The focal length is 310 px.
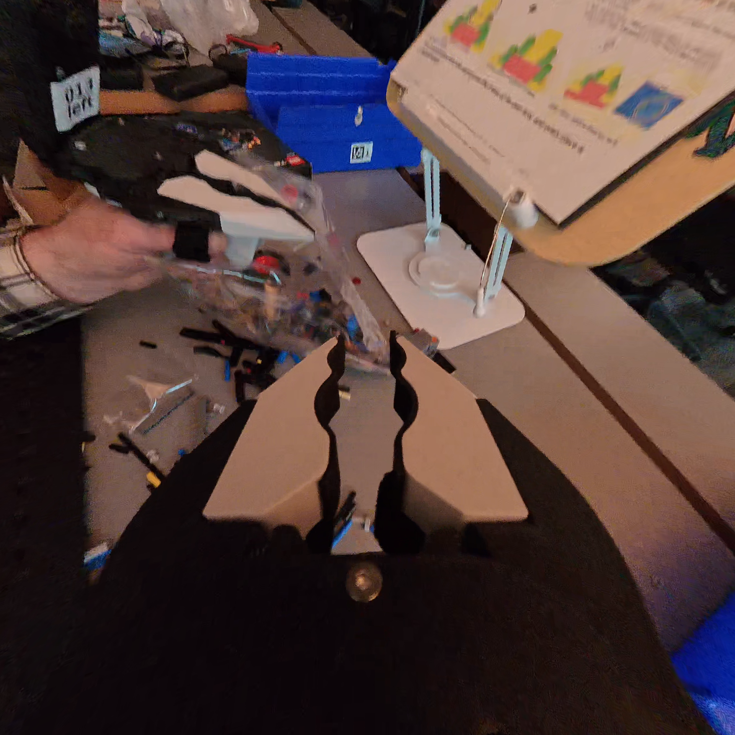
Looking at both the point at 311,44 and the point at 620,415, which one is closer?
the point at 620,415

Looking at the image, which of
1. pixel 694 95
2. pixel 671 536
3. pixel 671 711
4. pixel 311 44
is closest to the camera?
pixel 671 711

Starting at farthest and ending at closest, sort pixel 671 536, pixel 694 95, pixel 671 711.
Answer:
pixel 671 536, pixel 694 95, pixel 671 711

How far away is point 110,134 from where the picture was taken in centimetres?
21.1

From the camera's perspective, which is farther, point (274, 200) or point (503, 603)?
point (274, 200)

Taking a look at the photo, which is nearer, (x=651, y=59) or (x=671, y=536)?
(x=651, y=59)

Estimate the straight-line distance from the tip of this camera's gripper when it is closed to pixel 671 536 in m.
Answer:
0.358

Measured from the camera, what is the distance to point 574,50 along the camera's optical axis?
0.781 feet

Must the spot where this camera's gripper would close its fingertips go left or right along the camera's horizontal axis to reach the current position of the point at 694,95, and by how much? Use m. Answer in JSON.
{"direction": "right", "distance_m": 0.203}

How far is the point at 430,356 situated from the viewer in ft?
1.165

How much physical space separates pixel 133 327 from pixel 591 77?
1.523ft

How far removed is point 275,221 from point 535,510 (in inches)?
9.14

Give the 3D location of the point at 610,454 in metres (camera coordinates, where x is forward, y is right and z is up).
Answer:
(0.325, 0.256, -0.091)

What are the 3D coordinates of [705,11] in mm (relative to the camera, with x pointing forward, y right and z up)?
(197, 216, 227)

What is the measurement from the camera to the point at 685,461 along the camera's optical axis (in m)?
0.333

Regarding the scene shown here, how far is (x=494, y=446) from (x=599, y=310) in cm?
49.0

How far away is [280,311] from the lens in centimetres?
26.7

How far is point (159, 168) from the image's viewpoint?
8.28 inches

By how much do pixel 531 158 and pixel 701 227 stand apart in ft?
4.167

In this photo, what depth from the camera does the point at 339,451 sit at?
0.293m

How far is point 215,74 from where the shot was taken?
57.8 cm

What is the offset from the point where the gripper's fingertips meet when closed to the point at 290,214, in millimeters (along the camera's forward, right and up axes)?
(75, -57, 98)

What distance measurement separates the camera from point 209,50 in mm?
641

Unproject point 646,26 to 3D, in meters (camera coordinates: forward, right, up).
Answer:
(0.213, 0.193, 0.236)

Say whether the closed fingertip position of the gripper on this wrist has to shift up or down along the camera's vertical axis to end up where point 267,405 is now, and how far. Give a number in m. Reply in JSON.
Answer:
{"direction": "down", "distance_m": 0.026}

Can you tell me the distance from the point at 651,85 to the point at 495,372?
0.831ft
